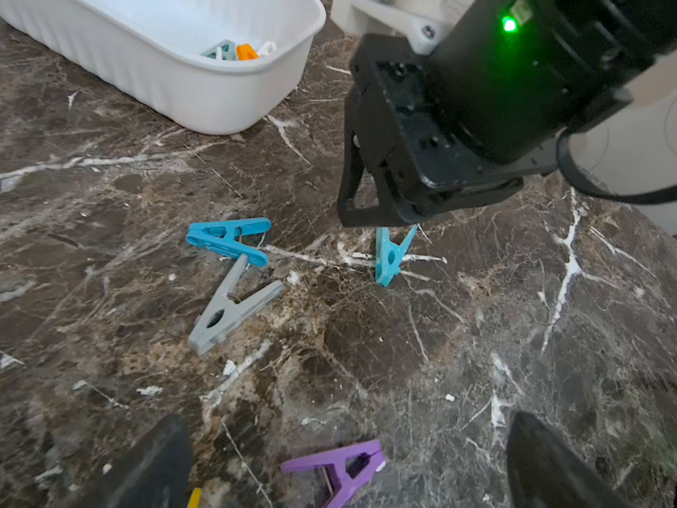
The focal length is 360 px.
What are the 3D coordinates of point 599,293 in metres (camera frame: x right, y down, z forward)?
(0.220, 0.030, 0.306)

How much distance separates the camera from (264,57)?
0.229 metres

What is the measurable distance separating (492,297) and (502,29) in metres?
0.193

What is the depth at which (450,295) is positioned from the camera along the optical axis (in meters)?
0.257

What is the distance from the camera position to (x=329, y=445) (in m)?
0.186

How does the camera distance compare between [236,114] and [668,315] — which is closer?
[236,114]

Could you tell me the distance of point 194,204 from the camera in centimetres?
23.7

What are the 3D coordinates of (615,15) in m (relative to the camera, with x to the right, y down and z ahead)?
(0.075, -0.060, 0.092)

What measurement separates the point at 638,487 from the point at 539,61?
0.806 feet

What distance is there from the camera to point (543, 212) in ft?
1.126

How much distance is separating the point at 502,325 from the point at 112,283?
244 millimetres

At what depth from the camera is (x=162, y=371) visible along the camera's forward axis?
182 millimetres

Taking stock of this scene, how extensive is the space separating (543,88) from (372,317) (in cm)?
15.2

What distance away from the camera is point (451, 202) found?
0.475 feet

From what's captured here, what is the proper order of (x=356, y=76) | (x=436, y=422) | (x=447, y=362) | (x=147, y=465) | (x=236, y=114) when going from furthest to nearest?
(x=236, y=114)
(x=447, y=362)
(x=436, y=422)
(x=356, y=76)
(x=147, y=465)

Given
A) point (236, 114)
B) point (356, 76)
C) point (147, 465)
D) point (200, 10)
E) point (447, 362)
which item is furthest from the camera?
point (200, 10)

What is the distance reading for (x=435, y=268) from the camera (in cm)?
26.7

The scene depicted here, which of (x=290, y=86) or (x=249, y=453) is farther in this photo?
(x=290, y=86)

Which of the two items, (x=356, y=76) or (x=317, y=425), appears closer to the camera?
(x=356, y=76)

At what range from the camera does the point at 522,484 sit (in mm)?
90

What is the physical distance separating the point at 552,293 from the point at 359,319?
0.553ft

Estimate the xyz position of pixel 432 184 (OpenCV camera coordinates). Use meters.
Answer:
(0.033, -0.023, 0.127)

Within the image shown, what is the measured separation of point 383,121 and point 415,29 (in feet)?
0.153
